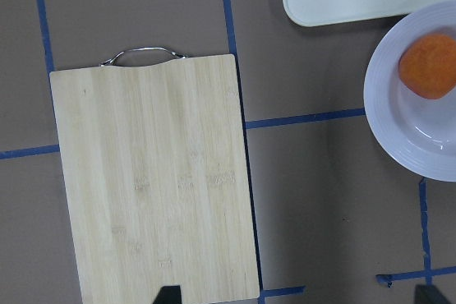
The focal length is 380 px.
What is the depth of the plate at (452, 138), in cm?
48.2
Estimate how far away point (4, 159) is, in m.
0.510
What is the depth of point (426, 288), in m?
0.139
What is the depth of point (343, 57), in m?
0.513
